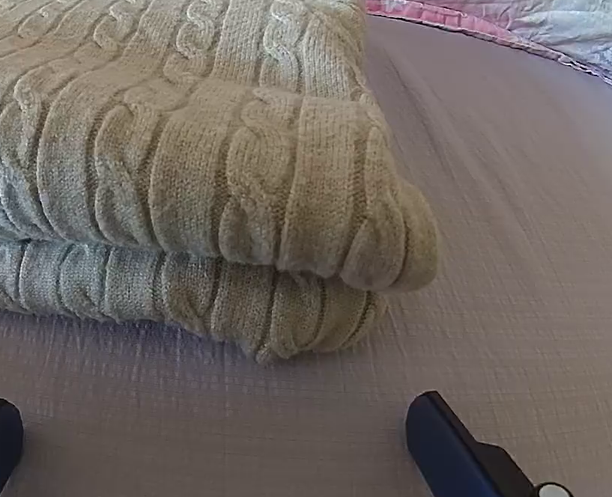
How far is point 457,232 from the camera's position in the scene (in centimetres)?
17.2

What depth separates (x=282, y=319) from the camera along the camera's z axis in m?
0.111

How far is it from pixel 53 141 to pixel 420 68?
9.27 inches

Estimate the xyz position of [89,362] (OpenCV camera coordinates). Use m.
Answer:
(-0.059, 0.032, 0.115)

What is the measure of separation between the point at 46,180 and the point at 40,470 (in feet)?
0.240

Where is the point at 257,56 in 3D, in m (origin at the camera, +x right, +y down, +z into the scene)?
(-0.012, -0.056, 0.125)

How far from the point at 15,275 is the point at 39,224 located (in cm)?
2.3

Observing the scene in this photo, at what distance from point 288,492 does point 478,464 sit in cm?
4.7

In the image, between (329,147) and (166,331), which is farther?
(166,331)

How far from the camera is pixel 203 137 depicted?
0.309 feet

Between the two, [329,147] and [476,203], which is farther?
[476,203]

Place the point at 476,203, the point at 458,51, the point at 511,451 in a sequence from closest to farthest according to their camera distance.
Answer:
the point at 511,451, the point at 476,203, the point at 458,51

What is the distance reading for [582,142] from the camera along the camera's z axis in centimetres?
24.7

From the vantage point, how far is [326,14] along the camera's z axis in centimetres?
14.5

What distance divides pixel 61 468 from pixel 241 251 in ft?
0.235

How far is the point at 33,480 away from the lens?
90 millimetres

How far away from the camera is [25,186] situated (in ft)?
0.296

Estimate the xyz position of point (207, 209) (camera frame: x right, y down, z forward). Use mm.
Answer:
(-20, -8, 93)

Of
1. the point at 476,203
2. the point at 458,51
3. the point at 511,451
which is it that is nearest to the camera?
the point at 511,451

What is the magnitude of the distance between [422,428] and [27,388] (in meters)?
0.106

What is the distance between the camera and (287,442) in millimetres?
110

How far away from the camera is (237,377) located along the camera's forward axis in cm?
12.1
